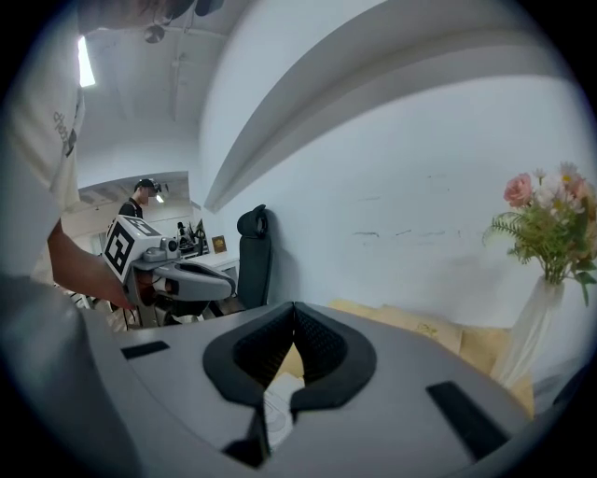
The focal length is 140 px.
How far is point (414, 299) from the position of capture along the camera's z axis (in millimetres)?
305

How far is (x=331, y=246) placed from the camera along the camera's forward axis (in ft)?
1.65

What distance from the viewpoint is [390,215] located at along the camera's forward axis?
1.087ft

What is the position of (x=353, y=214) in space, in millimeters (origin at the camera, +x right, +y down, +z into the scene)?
(170, -64, 414)

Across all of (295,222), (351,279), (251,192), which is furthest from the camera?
(251,192)

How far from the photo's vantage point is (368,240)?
39.1 cm

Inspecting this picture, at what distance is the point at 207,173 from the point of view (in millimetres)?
1272

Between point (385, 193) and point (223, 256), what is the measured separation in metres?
1.65

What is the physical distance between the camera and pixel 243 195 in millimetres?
1011

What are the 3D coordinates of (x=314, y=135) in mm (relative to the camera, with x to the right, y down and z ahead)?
(62, -361, 449)

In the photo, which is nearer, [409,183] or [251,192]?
[409,183]

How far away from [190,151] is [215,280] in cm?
277.6

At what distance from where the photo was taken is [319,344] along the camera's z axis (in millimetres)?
71

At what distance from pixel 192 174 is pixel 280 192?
2185 millimetres

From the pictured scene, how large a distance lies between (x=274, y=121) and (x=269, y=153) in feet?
0.60

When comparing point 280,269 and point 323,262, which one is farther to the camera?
point 280,269

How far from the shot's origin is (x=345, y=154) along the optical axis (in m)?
0.39

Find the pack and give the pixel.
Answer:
[275,407]
